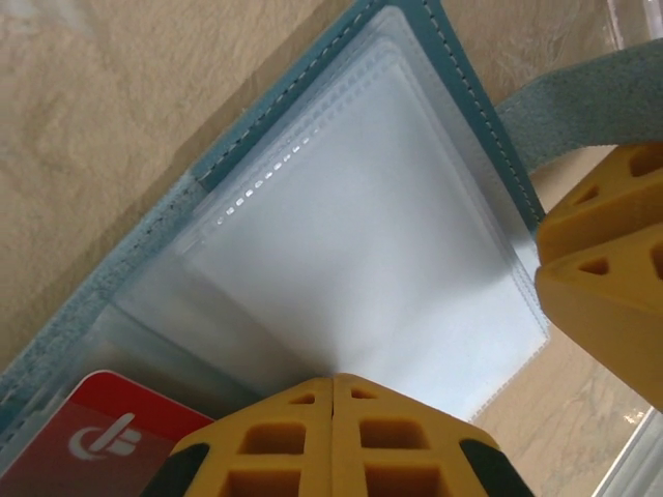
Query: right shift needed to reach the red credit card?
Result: nope
